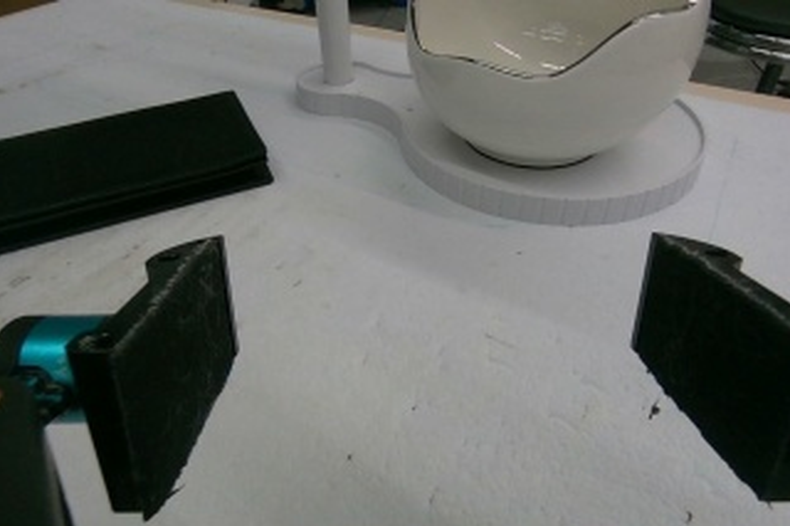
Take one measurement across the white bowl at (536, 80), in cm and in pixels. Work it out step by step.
Actual size ≈ 11.4 cm
Edges: (418, 83), (682, 83)
Size in the image = 682 - 418 = 264 px
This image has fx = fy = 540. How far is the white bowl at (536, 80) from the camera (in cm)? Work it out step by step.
Depth = focal length · actual size / size in the image = 540 · 11.4 / 264 = 23.3 cm
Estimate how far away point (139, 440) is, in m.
0.07
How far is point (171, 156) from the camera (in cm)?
28.4
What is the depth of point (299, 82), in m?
0.36
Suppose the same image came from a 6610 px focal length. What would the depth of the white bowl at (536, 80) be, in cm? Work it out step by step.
Depth = focal length · actual size / size in the image = 6610 · 11.4 / 264 = 285.4 cm
